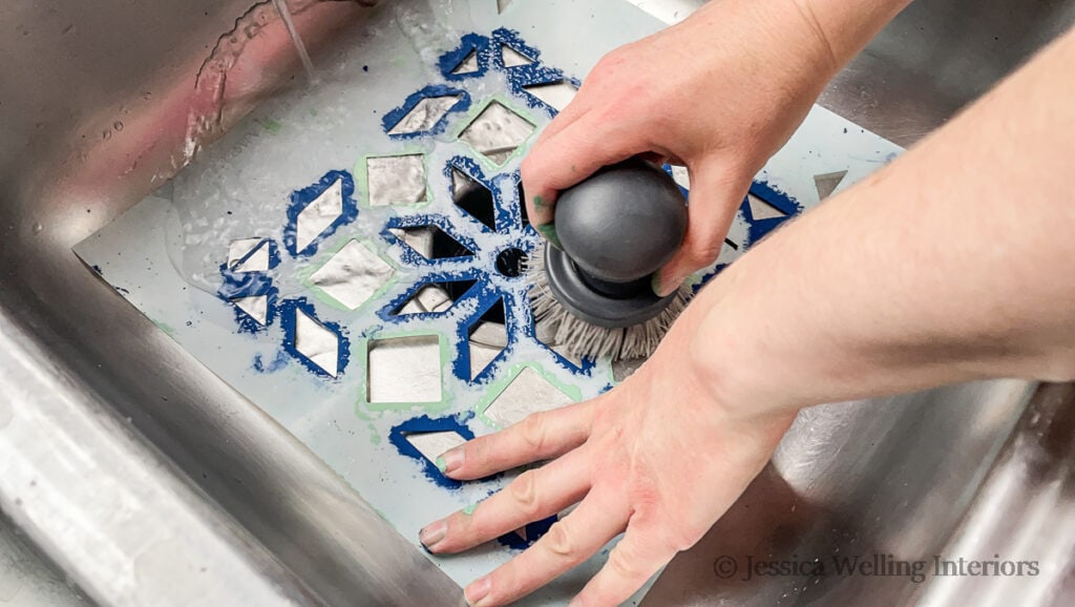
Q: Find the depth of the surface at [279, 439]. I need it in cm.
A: Around 48.6 cm.
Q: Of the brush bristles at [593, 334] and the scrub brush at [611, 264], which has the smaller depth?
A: The scrub brush is the nearer one.
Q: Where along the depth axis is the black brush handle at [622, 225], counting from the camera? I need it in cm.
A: The camera is 39.5 cm from the black brush handle at [622, 225].
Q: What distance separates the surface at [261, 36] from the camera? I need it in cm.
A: About 55.7 cm from the camera.
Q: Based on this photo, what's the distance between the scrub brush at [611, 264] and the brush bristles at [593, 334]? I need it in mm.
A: Estimated: 99 mm.
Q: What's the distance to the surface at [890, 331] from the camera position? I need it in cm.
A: Estimated at 28.5 cm.
